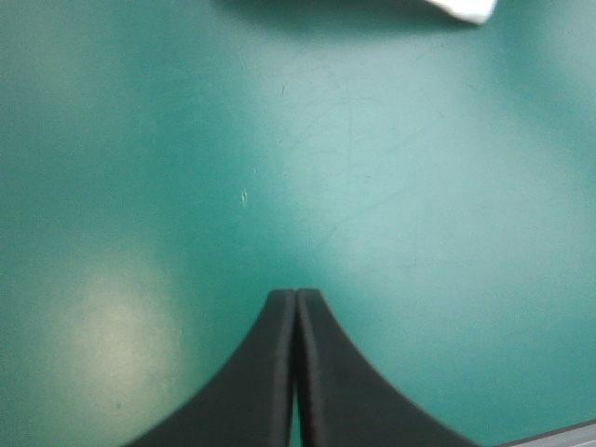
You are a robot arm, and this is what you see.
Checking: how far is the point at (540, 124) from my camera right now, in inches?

The depth is 10.5 in.

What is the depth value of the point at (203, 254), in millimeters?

It's roughly 267 mm from the lens.

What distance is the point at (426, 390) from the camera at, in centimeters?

It's about 25.3 cm away.

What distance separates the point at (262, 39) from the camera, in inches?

Maybe 11.1 in.

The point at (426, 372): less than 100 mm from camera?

No.

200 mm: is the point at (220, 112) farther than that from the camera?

Yes.

